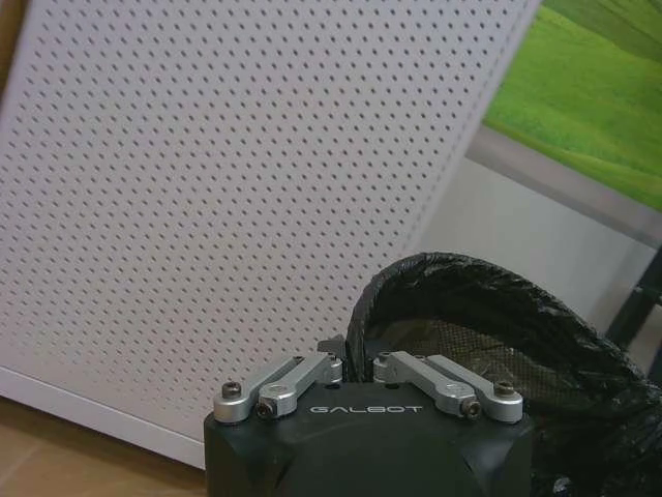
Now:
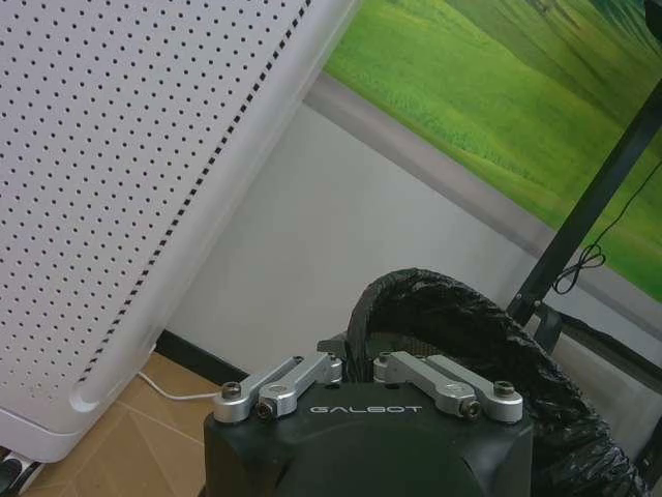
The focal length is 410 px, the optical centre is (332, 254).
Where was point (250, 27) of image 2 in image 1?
[433, 125]
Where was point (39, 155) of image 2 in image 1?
[265, 264]
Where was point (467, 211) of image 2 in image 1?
[574, 210]
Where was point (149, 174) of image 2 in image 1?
[356, 266]
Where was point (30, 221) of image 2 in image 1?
[262, 317]
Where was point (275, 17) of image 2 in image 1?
[455, 112]
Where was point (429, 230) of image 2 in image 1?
[538, 233]
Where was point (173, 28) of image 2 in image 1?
[366, 138]
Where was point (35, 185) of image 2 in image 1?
[264, 289]
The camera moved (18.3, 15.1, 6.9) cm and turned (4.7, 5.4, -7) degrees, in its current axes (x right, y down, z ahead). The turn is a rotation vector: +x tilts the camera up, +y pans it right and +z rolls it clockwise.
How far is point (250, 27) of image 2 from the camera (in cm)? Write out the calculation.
Same point in image 1: (433, 125)
Lens distortion: small
Corrected for the turn = (433, 125) rotated by (-4.7, -5.4, 7) degrees = (404, 174)
Disparity in x = 404 - 250 = 154 px
Pixels from centre = 404 - 332 = 72 px
Depth = (focal length × move right - pixels from centre × move ahead) / disparity = (410 × 18.3 - 72 × 6.9) / 154 = (7503 - 496.8) / 154 = 7006.2 / 154 = 45.5 cm
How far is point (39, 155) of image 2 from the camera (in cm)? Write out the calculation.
Same point in image 1: (265, 264)
Lens distortion: small
Corrected for the turn = (265, 264) rotated by (-4.7, -5.4, 7) degrees = (221, 287)
Disparity in x = 221 - 39 = 182 px
Pixels from centre = 221 - 332 = -111 px
Depth = (focal length × move right - pixels from centre × move ahead) / disparity = (410 × 18.3 - (-111) × 6.9) / 182 = (7503 - (-765.9)) / 182 = 8268.9 / 182 = 45.4 cm
